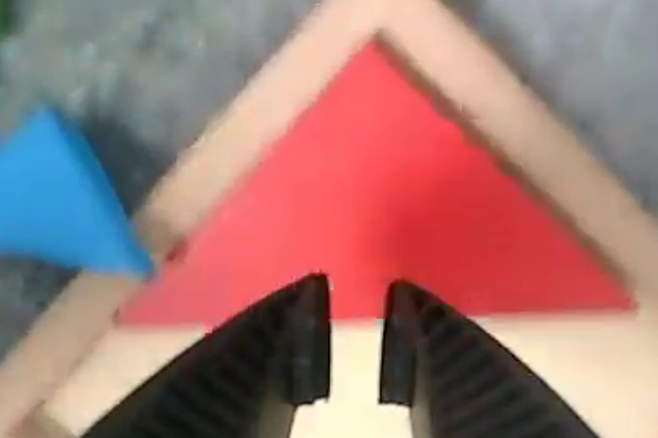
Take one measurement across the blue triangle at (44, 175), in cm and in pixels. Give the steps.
True size ≈ 2.5 cm
Edges: (29, 258), (57, 112)
Size in the image = √((57 − 29)² + (258 − 112)²) = 149 px
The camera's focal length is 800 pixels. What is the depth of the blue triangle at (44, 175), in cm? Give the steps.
Depth = focal length × true size ÷ size in the image = 800 × 2.5 ÷ 149 = 13.4 cm
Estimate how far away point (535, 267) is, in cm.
14.5
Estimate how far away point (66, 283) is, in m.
0.152
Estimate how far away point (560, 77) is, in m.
0.145
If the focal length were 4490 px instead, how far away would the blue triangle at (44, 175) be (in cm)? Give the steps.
Depth = focal length × true size ÷ size in the image = 4490 × 2.5 ÷ 149 = 75.3 cm
